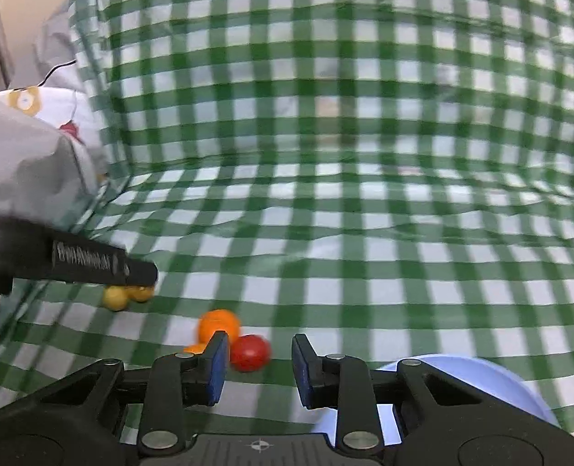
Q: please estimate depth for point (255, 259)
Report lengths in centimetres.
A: Maybe 35.6 cm.
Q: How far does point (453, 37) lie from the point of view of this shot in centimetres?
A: 40.3 cm.
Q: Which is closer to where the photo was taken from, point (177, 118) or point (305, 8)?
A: Closer: point (305, 8)
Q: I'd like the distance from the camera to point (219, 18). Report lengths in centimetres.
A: It's roughly 42.5 cm from the lens.
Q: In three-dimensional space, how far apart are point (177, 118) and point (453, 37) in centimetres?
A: That's roughly 44.1 cm.
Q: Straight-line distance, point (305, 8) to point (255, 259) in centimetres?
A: It's about 35.3 cm.
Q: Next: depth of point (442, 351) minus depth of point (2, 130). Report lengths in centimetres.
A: My estimate is -6.0 cm.
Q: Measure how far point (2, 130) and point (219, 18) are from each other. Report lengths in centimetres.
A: About 34.1 cm apart.
